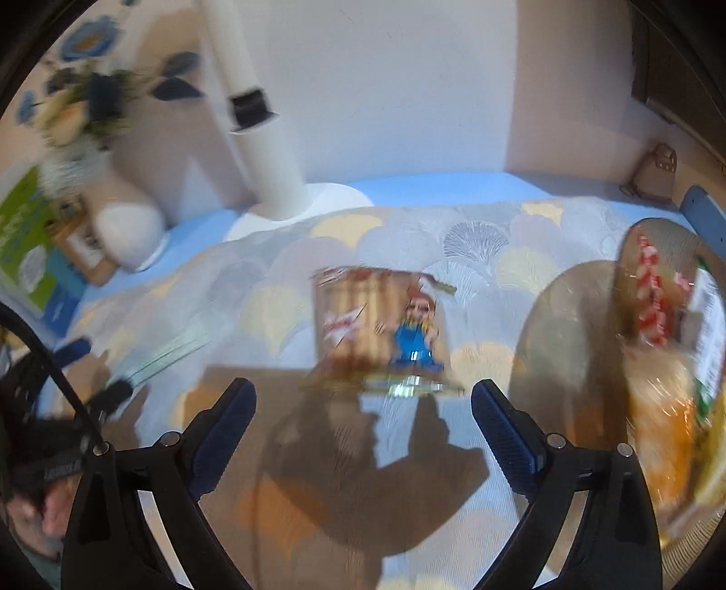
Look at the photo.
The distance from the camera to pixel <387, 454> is 136 millimetres.
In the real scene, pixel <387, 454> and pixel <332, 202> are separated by 222 millimetres, point to point.
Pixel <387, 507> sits 118 millimetres from the camera.
